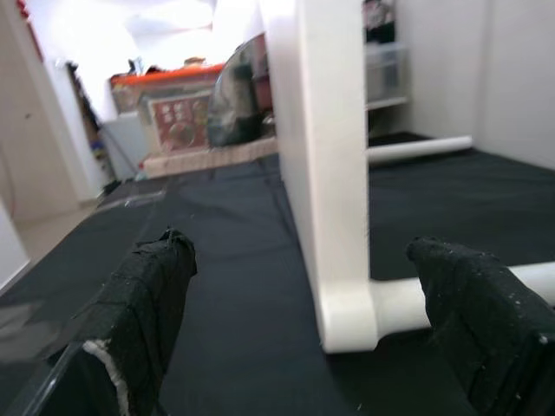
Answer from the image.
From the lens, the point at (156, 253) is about 84 mm away.
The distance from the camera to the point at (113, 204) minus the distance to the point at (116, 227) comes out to 149 mm.
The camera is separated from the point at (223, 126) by 1230 mm.
